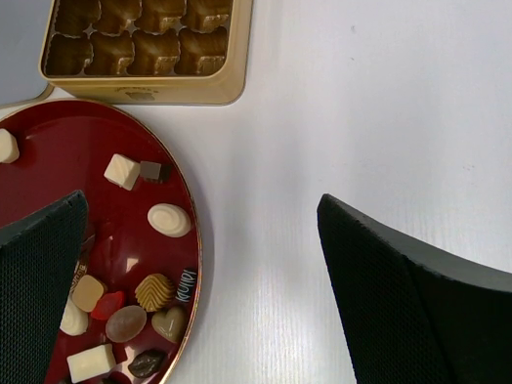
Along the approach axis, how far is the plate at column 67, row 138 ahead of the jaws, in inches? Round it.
~7 inches

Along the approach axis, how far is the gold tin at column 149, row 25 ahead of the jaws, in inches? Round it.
~10 inches

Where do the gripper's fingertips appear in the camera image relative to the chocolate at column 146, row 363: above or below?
above

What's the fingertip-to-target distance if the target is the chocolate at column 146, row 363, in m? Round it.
~0.22 metres

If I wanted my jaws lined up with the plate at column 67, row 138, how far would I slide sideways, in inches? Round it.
left by 5 inches

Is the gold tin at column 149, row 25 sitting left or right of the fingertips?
left

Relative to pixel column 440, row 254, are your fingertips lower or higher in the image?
higher

